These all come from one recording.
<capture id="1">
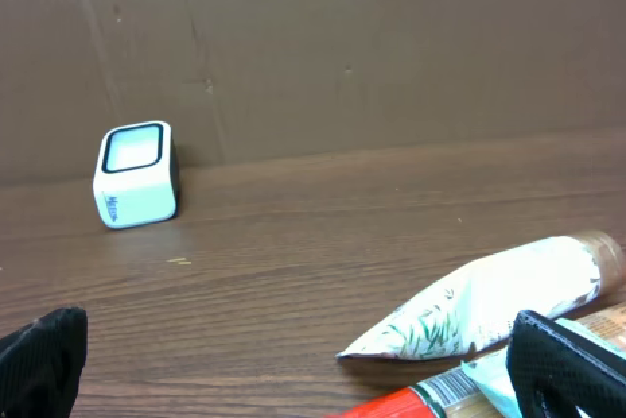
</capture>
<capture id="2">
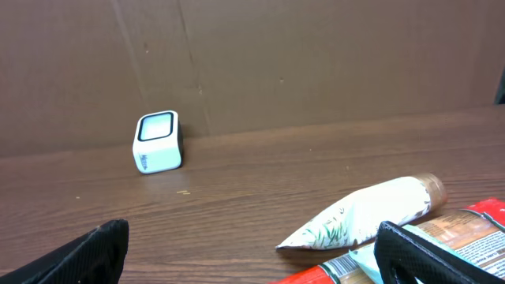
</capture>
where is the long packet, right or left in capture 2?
Right

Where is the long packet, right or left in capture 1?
Right

